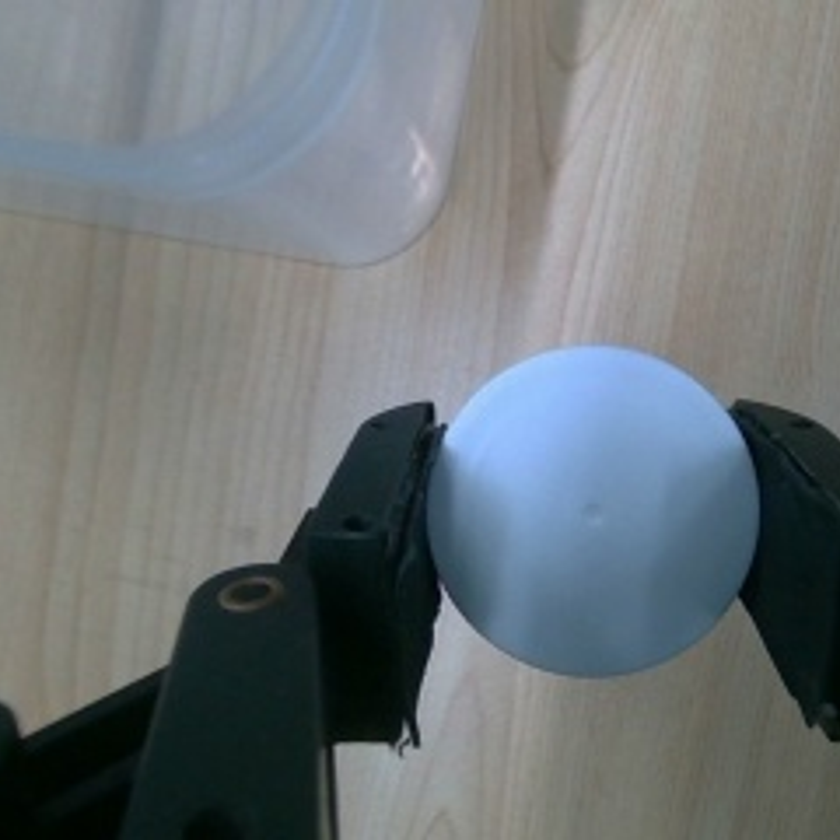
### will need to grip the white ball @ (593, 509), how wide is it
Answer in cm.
Approximately 3.9 centimetres.

